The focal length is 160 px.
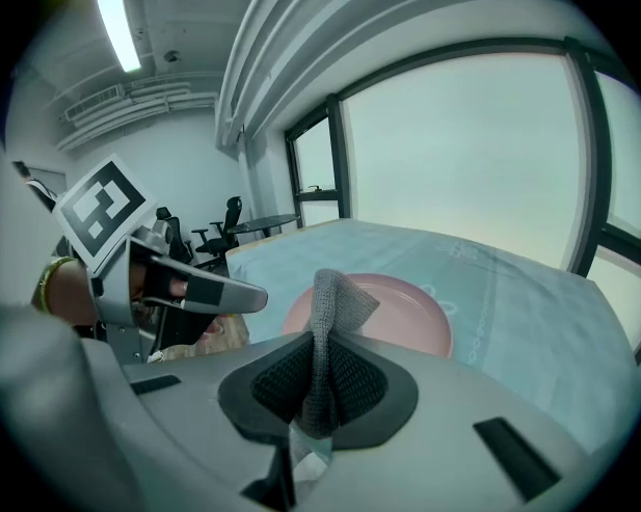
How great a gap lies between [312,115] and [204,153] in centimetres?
186.0

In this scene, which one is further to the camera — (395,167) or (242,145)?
(242,145)

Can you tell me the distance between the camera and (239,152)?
1.961 meters

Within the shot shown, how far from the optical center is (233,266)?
536mm

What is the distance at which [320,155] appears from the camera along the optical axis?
1.463 meters

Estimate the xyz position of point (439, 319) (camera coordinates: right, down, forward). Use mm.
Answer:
(188, 101, 203)

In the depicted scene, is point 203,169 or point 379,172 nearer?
point 379,172

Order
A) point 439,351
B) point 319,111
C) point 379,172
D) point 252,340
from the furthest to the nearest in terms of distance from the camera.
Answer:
point 319,111 > point 379,172 > point 252,340 > point 439,351

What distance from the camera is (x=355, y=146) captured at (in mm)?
1124

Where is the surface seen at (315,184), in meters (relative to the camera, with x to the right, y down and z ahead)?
(-0.060, -0.826, 1.712)

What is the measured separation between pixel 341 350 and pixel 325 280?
52 millimetres

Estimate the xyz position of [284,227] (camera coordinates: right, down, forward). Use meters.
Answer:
(-0.488, -0.376, 2.059)

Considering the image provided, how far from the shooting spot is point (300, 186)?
1.941m

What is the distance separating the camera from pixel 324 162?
1.457 metres

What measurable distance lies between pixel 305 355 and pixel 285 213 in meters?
2.062

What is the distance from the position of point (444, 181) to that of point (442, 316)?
2.931 ft

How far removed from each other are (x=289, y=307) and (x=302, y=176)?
1906 millimetres

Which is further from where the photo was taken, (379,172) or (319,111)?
(319,111)

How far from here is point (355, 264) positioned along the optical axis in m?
0.442

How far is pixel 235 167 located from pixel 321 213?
180.9 centimetres

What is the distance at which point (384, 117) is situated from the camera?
2.720 ft

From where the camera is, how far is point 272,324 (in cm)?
27.3

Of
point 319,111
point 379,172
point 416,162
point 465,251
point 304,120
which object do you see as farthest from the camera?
point 304,120
